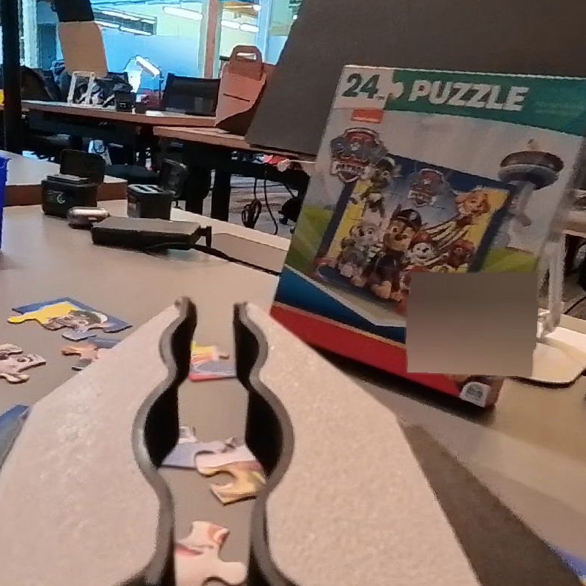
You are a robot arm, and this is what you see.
camera to point column 529, row 517 longer than camera to the upright cardboard puzzle box seen at column 444, row 211?
Answer: nope
Report the depth value at the grey worktop seen at column 544, row 473. Tell me briefly.
Answer: Somewhere near 35.8 cm.
In this picture, how far from the camera is point column 299, row 47? Tell me briefly.
Answer: 62.3 cm or so.
Depth of point column 326, row 24 from the viewer? Tell me briefly.
Answer: It's about 61.1 cm away.
